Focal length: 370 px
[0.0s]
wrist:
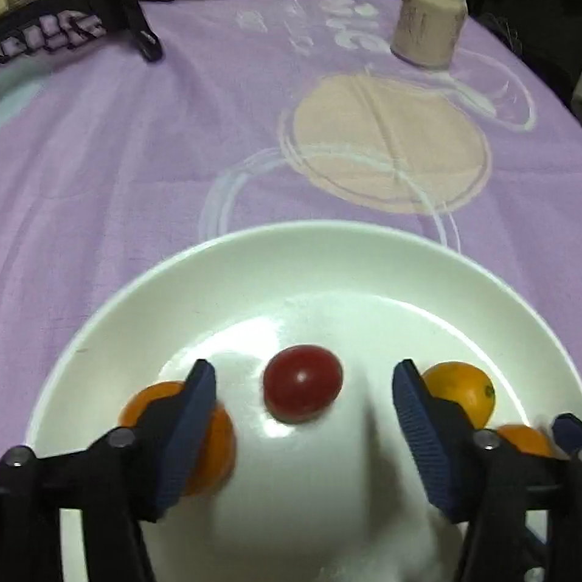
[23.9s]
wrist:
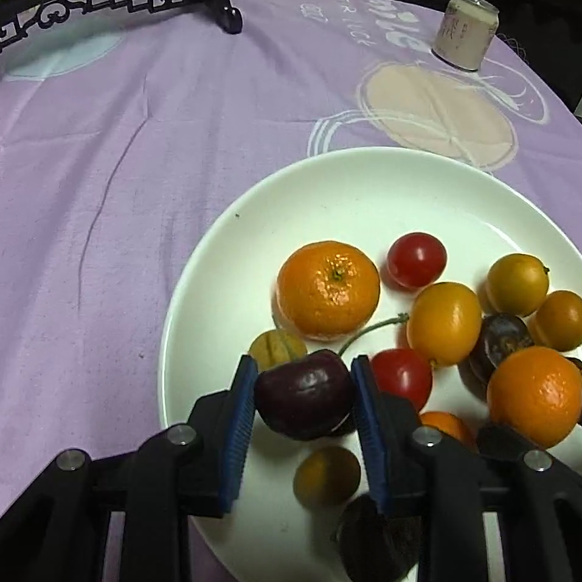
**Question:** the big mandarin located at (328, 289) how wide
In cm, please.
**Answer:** 4.5 centimeters.

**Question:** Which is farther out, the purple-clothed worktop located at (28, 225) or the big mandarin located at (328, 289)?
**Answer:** The purple-clothed worktop.

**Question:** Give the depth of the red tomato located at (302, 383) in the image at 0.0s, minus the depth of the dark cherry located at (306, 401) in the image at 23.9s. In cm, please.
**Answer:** 3.1 centimeters.

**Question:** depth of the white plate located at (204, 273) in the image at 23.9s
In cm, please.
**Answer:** 15.3 centimeters.

